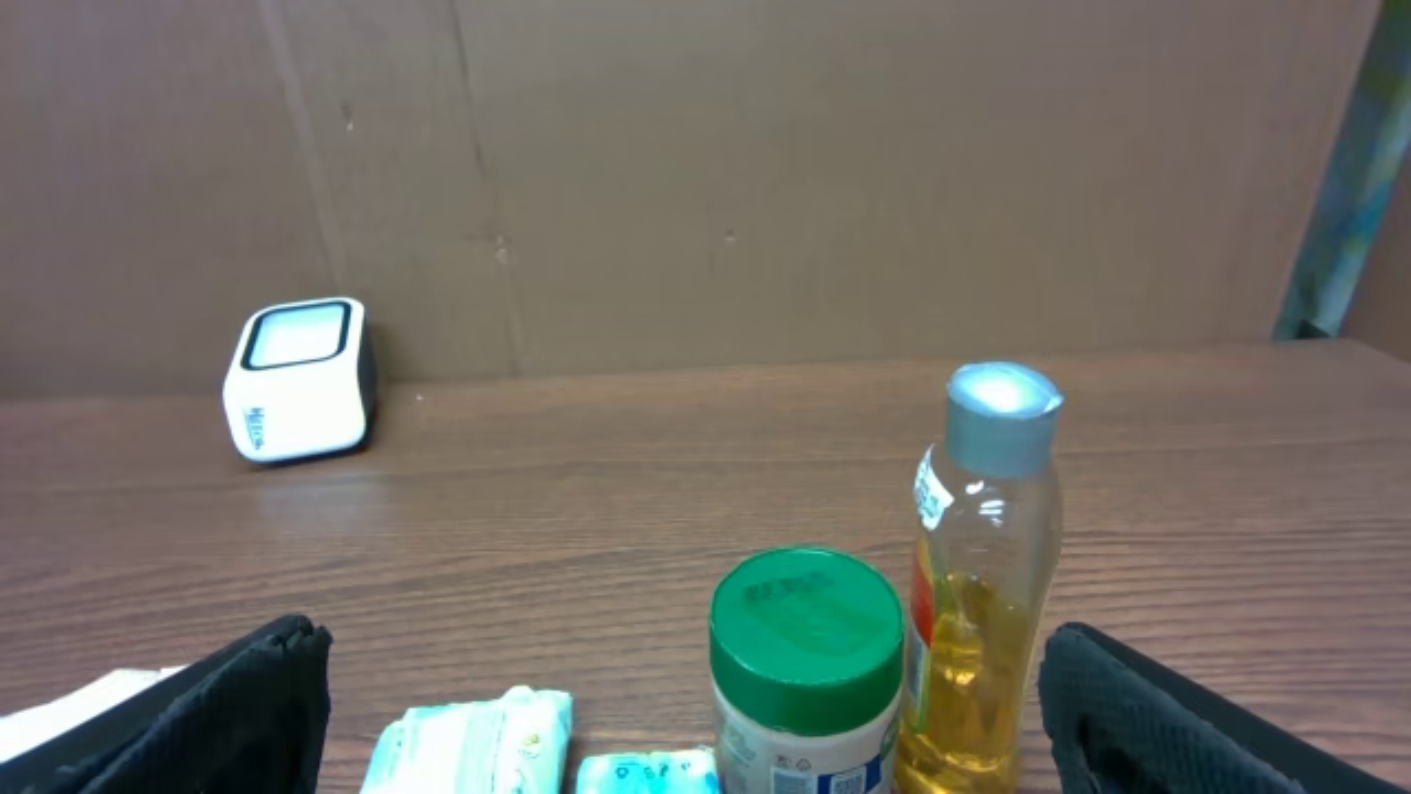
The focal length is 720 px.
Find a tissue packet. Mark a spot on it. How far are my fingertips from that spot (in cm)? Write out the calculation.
Where the fingertips would meet: pixel (697, 656), depth ≈ 9.5 cm
Tissue packet: pixel (464, 748), depth ≈ 25.8 cm
Forward = object depth - fingertip depth = 25.8 - 9.5 = 16.3 cm
Right of the fingertips ≈ -8.5 cm
Down from the fingertips ≈ 9.4 cm
Total distance = sqrt(forward^2 + right^2 + down^2) = sqrt(16.3^2 + (-8.5)^2 + 9.4^2) = 20.6 cm
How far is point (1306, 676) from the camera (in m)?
0.303
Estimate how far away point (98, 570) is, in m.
0.422
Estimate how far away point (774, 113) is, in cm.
54.6
